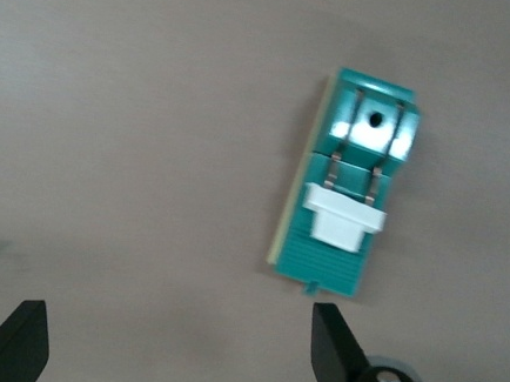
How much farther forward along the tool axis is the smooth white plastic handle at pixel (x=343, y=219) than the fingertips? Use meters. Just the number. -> 0.063
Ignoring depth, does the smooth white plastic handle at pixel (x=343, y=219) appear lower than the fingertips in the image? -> No
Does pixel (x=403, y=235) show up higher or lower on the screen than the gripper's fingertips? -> Higher
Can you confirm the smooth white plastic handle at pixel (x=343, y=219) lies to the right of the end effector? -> Yes
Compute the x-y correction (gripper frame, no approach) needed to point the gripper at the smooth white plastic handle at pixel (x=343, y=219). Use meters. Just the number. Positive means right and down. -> 0.077, -0.026
